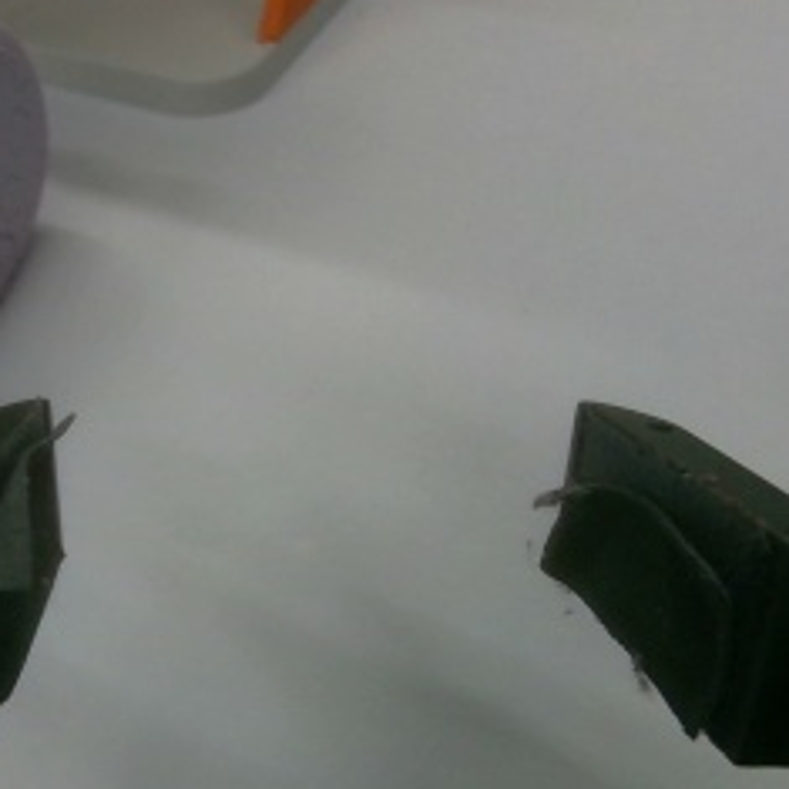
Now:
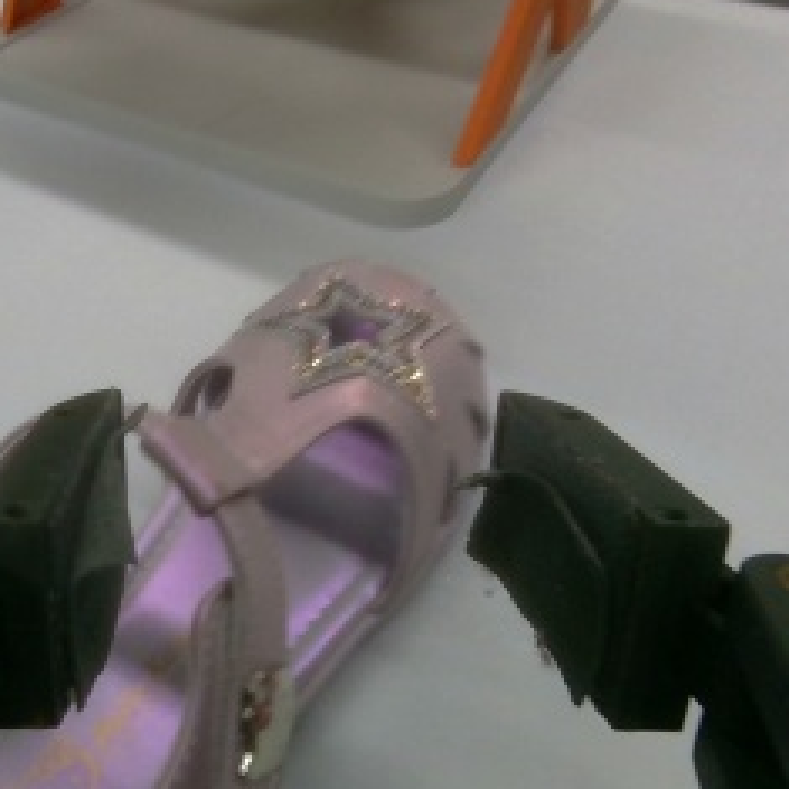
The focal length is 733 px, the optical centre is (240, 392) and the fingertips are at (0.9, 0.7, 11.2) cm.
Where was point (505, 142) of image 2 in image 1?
[324, 18]
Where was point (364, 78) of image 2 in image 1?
out of view
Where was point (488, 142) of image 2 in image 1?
[300, 15]
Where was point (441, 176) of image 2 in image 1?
[244, 53]
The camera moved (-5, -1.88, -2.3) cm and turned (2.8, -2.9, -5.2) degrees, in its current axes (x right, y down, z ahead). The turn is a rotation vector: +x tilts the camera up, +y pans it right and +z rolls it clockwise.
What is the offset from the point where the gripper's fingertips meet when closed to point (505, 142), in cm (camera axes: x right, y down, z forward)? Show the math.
Match in image 1: (324, 18)
Lens distortion: small
Without the rotation = (324, 18) rotated by (-2.8, 2.9, 5.2) degrees = (391, 70)
Parallax in x = 391 − 505 = -114 px
Pixels from centre = 391 − 240 = 151 px
Depth = (focal length × move right − pixels from centre × move ahead) / parallax = (733 × (-5) − 151 × (-2.3)) / (-114) = (-3665 − (-347.3)) / (-114) = -3317.7 / (-114) = 29.1 cm
Right of the camera = (x − centre x) × depth / focal length = (505 − 240) × 29.1 / 733 = 10.5 cm
Down from the camera = (y − centre y) × depth / focal length = (142 − 392) × 29.1 / 733 = -9.9 cm
Offset = (right, down, depth) − fingertips = (10.5, -9.9, 29.1) − (0.9, 0.7, 11.2) = (9.6, -10.6, 17.9) cm
Between the fingers? no
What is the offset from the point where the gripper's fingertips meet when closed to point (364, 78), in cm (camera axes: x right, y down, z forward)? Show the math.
Match in image 1: out of view, so can't triangulate
Depth by eye ≈ 31.7 cm
Right of the camera = (x − centre x) × depth / focal length = (364 − 240) × 31.7 / 733 = 5.4 cm
Down from the camera = (y − centre y) × depth / focal length = (78 − 392) × 31.7 / 733 = -13.6 cm
Offset = (right, down, depth) − fingertips = (5.4, -13.6, 31.7) − (0.9, 0.7, 11.2) = (4.5, -14.3, 20.5) cm
Between the fingers? no
